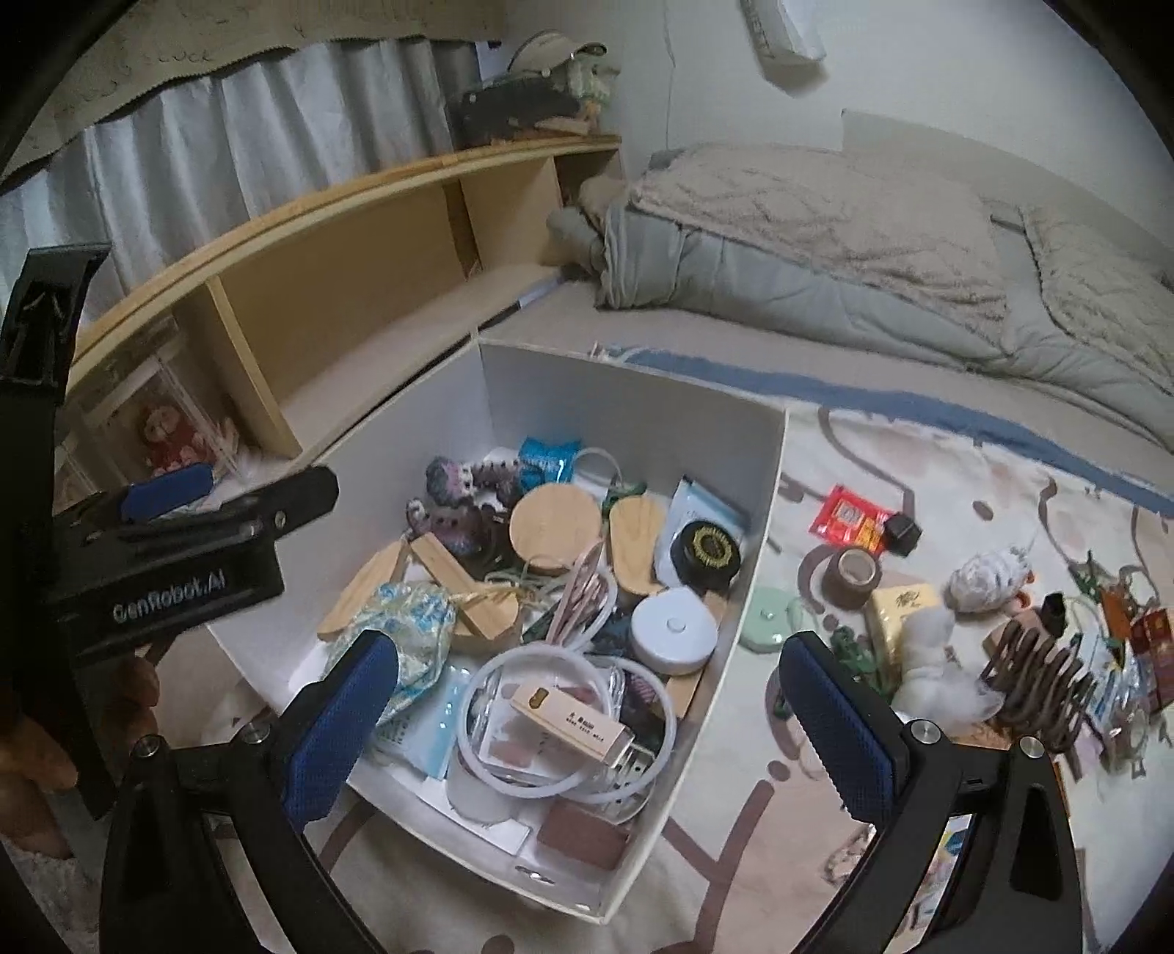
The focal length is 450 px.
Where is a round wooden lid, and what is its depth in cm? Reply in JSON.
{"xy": [556, 521], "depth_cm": 31.9}
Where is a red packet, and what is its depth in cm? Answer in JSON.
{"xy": [850, 521], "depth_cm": 33.2}
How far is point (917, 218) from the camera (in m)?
0.51
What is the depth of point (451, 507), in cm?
31.0
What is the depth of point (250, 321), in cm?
51.8
